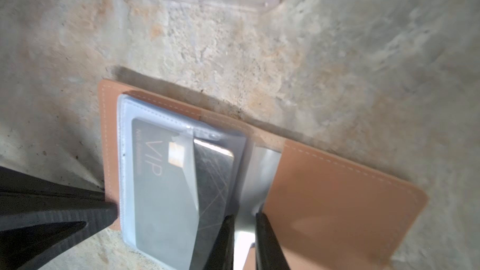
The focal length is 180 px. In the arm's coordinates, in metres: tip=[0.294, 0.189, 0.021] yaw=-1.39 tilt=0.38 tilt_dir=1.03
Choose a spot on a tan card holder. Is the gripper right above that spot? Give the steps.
Tan card holder: pixel (342, 212)
Going straight down, the gripper lands at: (246, 215)
Error right in the picture ≈ 0.049 m
Error up in the picture ≈ 0.010 m
Picture right, in the arm's axes = (cos(yaw), sin(yaw)) = (cos(-1.39), sin(-1.39)) = (0.180, -0.984)
Picture up, in the arm's axes = (-sin(yaw), cos(yaw)) = (0.984, 0.180)
Move = error right × picture right + error up × picture up = 0.049 × (0.180, -0.984) + 0.010 × (0.984, 0.180) = (0.019, -0.046) m
Goal = tip + move = (0.294, 0.189) + (0.019, -0.046) = (0.313, 0.143) m
Length of the move = √(0.019² + (-0.046)²) = 0.050 m
Lined up (within 0.02 m)? 0.050 ≥ 0.02, so no
